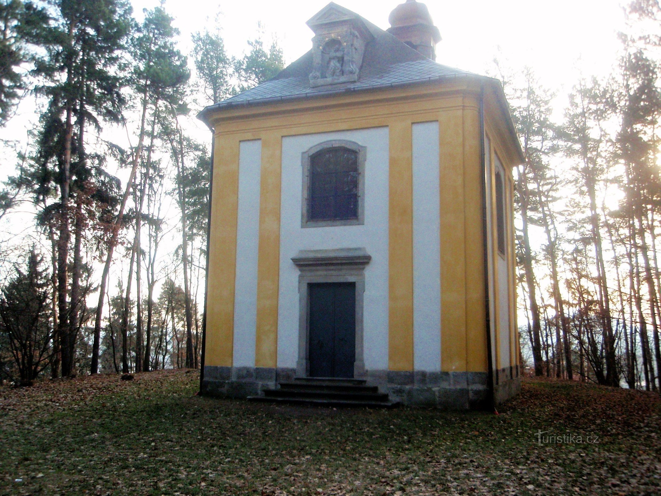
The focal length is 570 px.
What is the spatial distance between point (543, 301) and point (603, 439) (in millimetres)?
17008

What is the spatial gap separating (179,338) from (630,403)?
29.1m

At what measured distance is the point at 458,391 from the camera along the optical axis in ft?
35.3

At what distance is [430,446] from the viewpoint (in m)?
7.77

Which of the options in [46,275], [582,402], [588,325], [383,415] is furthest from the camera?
[588,325]

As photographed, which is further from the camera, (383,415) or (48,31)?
(48,31)

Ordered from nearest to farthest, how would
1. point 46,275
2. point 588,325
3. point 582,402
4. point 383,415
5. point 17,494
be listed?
1. point 17,494
2. point 383,415
3. point 582,402
4. point 46,275
5. point 588,325

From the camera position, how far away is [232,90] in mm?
25688

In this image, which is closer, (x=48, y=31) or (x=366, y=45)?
(x=366, y=45)

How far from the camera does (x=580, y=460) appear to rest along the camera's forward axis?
23.1 ft

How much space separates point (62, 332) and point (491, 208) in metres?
12.3

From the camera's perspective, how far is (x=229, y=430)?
8812 mm

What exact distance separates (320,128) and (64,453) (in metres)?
8.39

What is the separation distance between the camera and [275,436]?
8.40 metres

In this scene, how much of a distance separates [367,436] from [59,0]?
18.4 meters

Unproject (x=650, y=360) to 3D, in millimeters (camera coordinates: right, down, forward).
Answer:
(11910, 4183, 21016)

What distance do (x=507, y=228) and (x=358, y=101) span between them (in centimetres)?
588

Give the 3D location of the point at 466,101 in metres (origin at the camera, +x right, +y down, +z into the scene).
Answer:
(2.86, -3.08, 11.84)

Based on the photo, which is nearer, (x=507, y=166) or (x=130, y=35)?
(x=507, y=166)

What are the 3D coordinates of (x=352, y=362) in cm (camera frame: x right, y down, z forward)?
(45, 240, 1183)

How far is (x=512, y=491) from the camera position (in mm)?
5844

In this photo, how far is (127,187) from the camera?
21.0 meters

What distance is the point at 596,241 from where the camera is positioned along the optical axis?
879 inches
